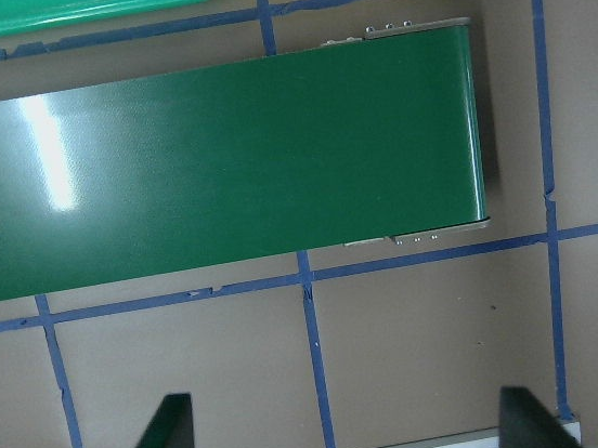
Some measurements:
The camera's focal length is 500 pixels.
The camera is separated from the spot at (190,416) by 143 millimeters.
In terms of distance to the camera, between the spot at (77,307) and the spot at (200,83) the larger belongs to the spot at (77,307).
The spot at (49,148) lies at roughly 376 millimeters from the camera.
Between the spot at (102,229) and the spot at (531,414), the one lying at greater depth is the spot at (102,229).
The vector from the spot at (259,154) to the spot at (77,307) has a length of 238 millimeters.
The range from the camera to the spot at (259,154) is 380 millimeters.
The 3D distance between the spot at (200,83) and the spot at (49,148) comes to 123 millimeters.
